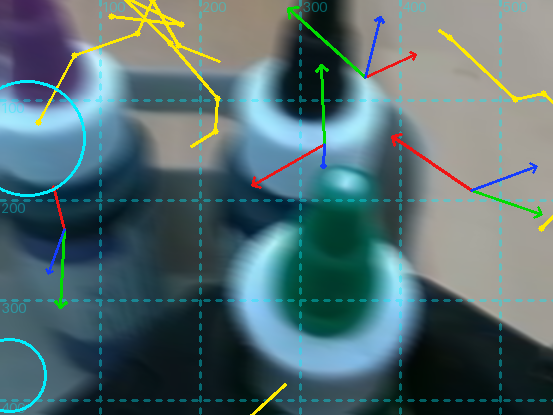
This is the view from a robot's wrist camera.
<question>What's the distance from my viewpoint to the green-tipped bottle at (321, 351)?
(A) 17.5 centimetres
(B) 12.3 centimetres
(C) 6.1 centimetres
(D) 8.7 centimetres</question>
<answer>(D) 8.7 centimetres</answer>
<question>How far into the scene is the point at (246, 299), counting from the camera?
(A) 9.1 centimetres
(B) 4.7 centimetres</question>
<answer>(A) 9.1 centimetres</answer>
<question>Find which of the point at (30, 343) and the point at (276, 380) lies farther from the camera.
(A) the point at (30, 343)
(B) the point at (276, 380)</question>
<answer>(A) the point at (30, 343)</answer>
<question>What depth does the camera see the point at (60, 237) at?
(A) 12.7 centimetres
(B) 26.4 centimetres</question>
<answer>(A) 12.7 centimetres</answer>
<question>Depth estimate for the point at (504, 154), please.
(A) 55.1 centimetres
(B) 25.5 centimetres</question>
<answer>(B) 25.5 centimetres</answer>
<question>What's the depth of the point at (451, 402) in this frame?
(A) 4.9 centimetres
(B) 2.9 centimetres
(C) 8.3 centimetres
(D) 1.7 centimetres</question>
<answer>(C) 8.3 centimetres</answer>
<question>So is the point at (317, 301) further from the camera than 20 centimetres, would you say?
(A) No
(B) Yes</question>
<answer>(A) No</answer>
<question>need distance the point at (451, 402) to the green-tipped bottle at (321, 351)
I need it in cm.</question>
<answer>1.8 centimetres</answer>
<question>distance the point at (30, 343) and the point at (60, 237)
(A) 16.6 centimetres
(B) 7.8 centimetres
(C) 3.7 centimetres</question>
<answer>(B) 7.8 centimetres</answer>
